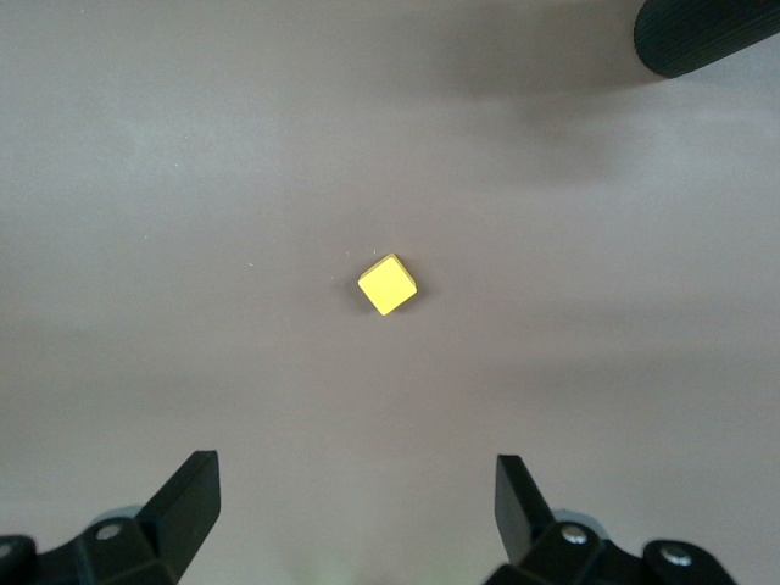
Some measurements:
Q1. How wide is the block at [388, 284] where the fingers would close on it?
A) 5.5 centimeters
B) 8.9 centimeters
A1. A

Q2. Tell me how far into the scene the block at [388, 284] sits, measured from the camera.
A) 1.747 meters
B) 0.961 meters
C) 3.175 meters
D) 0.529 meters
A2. D

